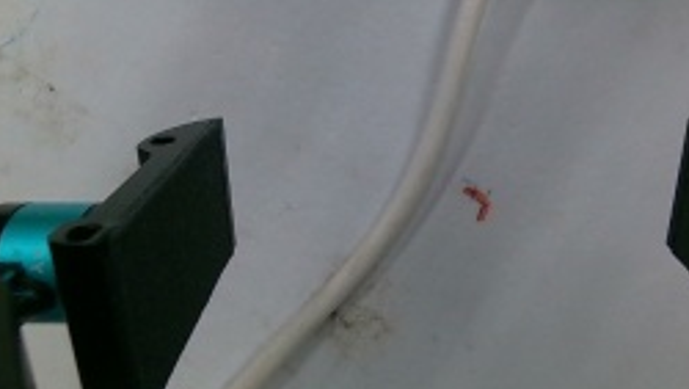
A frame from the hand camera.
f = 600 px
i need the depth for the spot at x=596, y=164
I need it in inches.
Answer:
6.8
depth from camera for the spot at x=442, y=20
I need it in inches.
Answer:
6.8
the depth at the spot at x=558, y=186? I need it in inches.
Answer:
6.9
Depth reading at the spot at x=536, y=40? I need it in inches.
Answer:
6.7
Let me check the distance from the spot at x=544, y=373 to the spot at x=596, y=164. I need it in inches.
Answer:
2.6
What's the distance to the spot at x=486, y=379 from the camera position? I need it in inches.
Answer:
7.4
